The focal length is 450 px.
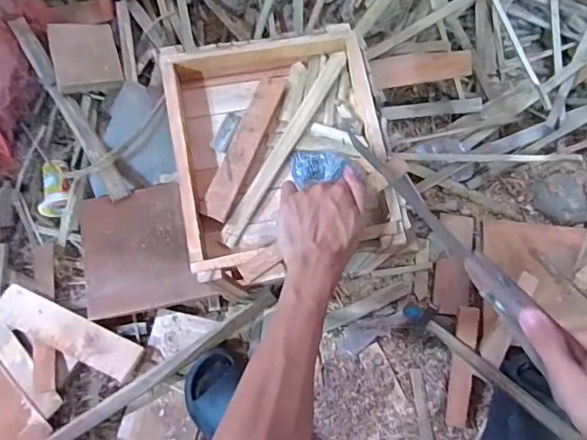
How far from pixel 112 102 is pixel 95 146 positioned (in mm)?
96

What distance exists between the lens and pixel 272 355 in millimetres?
344

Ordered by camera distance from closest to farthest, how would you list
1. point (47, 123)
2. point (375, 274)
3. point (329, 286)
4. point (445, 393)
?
point (329, 286) < point (445, 393) < point (375, 274) < point (47, 123)

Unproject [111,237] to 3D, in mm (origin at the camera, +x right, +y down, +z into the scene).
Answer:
(-297, 29, 768)

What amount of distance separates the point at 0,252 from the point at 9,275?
43 millimetres

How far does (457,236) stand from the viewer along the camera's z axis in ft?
2.481

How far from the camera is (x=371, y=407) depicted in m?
0.709

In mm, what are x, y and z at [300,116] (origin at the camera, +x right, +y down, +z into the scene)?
(9, -123, 540)

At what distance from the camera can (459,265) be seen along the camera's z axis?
0.737m

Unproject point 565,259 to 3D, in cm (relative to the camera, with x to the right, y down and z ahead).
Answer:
(43.2, 6.3, 69.2)

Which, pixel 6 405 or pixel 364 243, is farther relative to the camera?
pixel 6 405

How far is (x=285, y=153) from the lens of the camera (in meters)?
0.534

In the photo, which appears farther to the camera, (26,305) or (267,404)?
(26,305)

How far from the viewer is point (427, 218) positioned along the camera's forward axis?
77.4cm

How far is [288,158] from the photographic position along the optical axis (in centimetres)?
53.6

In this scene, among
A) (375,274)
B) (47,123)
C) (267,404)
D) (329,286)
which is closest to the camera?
(267,404)

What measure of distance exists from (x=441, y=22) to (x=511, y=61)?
0.172m

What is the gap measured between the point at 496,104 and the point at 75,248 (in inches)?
31.99

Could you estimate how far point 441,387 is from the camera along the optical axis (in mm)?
699

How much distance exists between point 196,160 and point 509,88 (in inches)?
25.31

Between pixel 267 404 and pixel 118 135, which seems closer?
pixel 267 404

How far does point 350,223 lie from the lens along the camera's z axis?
17.41 inches

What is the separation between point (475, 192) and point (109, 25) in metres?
0.735
